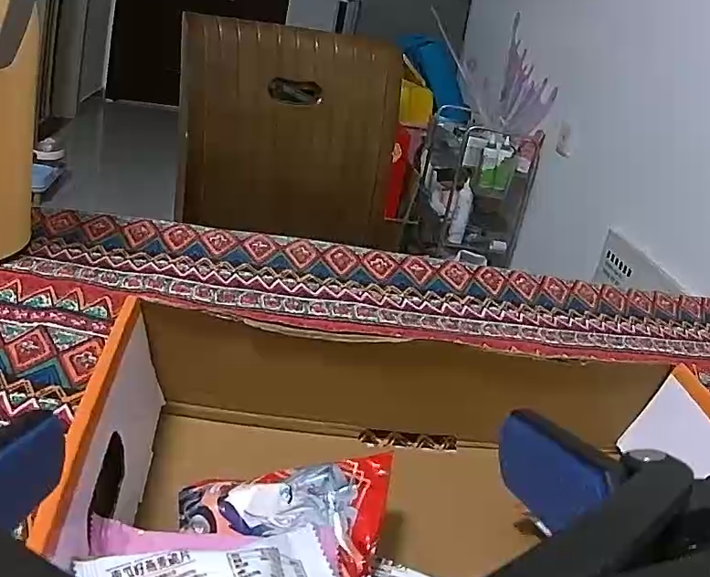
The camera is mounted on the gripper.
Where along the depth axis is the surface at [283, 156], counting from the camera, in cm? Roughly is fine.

110 cm

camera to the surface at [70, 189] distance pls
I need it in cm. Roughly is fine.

275 cm

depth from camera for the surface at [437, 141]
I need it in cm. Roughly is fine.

216 cm

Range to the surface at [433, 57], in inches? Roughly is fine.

100 in

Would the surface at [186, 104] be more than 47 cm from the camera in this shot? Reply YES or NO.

YES

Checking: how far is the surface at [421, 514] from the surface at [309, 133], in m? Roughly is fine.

0.87 m

